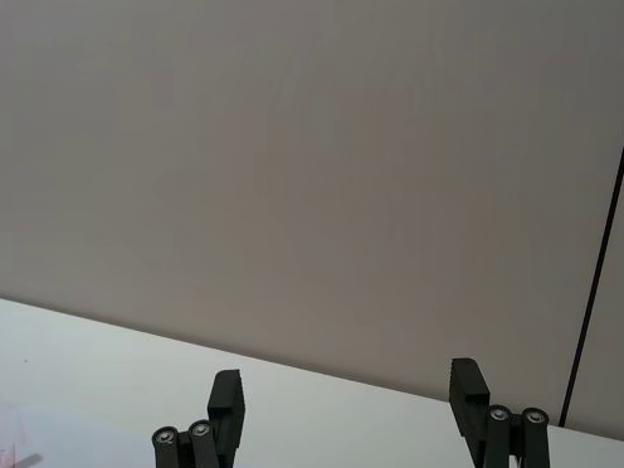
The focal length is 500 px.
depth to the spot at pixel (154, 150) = 48 centimetres.
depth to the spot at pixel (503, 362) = 42 centimetres.
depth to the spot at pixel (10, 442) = 40 centimetres.
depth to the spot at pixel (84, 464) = 38 centimetres.
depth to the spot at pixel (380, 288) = 44 centimetres.
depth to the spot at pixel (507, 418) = 14 centimetres.
